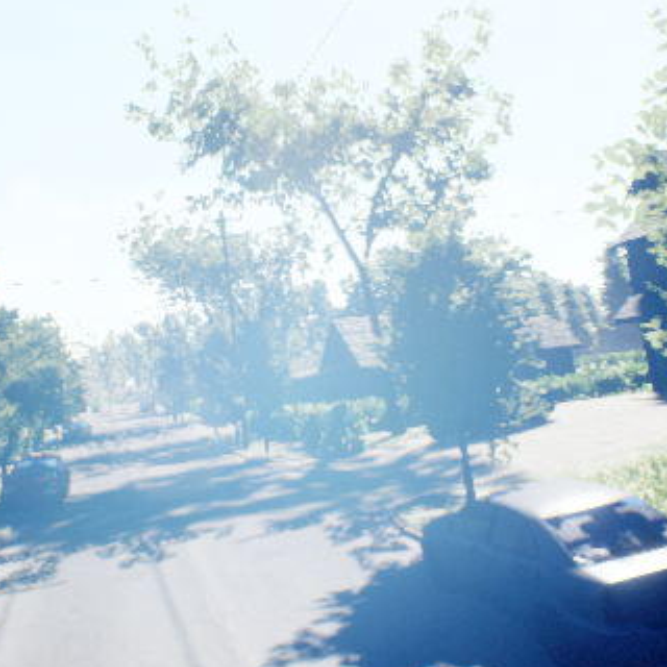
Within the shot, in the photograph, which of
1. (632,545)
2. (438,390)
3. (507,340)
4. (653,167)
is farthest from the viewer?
(438,390)

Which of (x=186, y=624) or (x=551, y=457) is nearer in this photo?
(x=186, y=624)

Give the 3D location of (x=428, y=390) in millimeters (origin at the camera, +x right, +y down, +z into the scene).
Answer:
(1828, 1121, 14345)

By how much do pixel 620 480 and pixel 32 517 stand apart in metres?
16.4

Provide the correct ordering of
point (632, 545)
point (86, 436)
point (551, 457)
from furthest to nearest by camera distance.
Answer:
1. point (86, 436)
2. point (551, 457)
3. point (632, 545)

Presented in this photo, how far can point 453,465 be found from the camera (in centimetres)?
2232

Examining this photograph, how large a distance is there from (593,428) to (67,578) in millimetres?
17878

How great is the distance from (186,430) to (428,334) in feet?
139

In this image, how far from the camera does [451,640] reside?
355 inches

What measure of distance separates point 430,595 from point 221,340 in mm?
28333

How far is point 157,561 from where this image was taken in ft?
45.2

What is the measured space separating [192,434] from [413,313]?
36610 mm

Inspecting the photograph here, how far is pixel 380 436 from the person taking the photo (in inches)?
1349

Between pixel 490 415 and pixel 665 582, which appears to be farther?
pixel 490 415

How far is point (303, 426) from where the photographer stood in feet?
112

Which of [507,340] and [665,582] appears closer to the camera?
[665,582]

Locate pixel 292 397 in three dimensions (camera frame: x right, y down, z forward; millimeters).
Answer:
(-4646, 6265, 68925)

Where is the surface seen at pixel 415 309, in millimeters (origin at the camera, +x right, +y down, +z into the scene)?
(1613, -560, 14427)

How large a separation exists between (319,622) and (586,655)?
3.63 meters

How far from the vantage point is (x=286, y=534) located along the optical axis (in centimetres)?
1522

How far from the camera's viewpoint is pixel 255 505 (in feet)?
62.0

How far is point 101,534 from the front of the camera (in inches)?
661

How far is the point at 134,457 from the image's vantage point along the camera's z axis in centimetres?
3543
